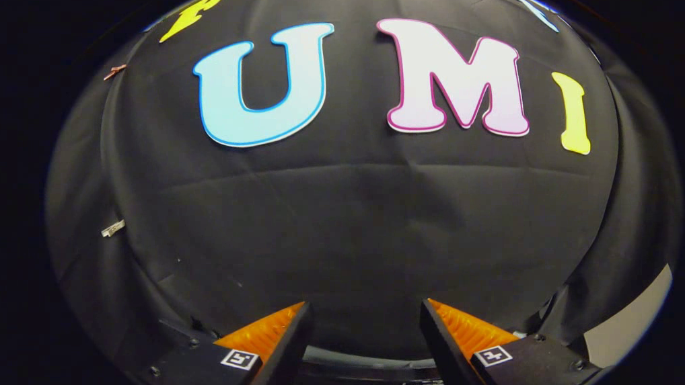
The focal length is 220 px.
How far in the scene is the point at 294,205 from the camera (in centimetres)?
48.1

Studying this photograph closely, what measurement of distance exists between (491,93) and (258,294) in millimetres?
876

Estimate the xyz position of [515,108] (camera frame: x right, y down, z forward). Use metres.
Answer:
(0.403, -0.257, 0.376)

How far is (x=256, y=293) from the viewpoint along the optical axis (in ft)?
1.840

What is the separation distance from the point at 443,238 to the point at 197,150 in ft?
2.143

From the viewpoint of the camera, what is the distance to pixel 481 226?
0.463m

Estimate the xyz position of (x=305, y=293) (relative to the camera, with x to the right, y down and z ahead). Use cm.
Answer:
(-11.1, 31.6, 54.4)

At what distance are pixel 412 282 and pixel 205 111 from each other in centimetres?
72.9

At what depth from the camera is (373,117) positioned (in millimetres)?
420

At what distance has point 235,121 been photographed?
0.433 meters

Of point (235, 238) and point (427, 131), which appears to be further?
point (235, 238)

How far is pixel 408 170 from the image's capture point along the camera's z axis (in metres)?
0.444

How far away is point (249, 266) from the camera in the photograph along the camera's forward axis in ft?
1.751

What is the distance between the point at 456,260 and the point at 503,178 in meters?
0.272

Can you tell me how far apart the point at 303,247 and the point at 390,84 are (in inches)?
18.09

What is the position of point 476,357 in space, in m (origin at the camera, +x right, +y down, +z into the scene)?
(0.050, 0.072, 0.050)

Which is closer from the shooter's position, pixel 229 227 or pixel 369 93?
pixel 369 93

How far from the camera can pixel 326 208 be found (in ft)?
1.566

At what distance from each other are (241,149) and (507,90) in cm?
63.7

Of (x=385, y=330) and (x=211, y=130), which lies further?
(x=385, y=330)

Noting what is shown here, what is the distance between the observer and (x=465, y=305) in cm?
52.3
